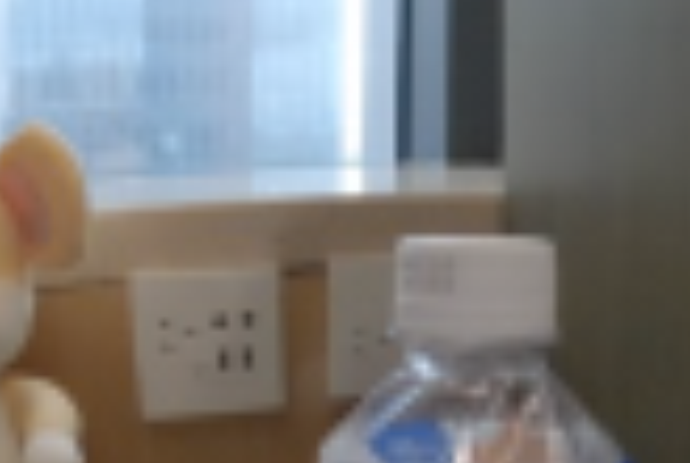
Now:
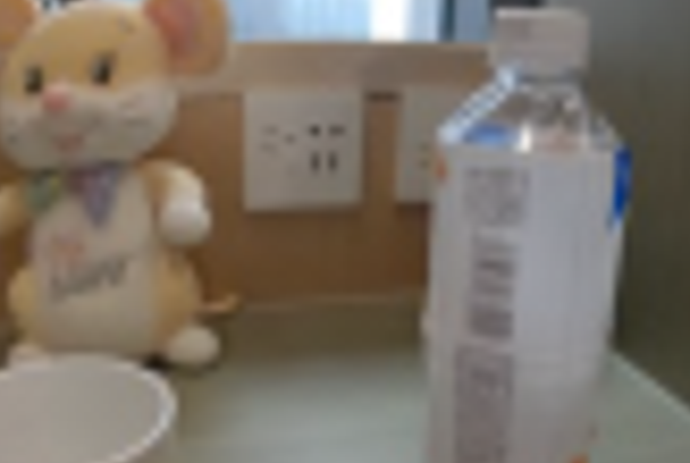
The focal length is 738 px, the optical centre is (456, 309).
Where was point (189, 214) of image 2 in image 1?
[57, 454]
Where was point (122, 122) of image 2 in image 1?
out of view
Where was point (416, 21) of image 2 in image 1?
[371, 131]
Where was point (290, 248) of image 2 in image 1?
[203, 460]
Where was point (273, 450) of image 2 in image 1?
out of view
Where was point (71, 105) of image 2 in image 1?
out of view
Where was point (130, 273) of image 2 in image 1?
out of view
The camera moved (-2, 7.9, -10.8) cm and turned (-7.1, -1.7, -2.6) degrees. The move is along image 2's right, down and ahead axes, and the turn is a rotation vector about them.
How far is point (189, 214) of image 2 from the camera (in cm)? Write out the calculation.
Match in image 1: (57, 454)
Lens distortion: too large to triangulate
Depth by eye ≈ 42.3 cm
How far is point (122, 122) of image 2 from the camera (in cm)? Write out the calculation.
Match in image 1: out of view, so can't triangulate
Depth by eye ≈ 38.8 cm
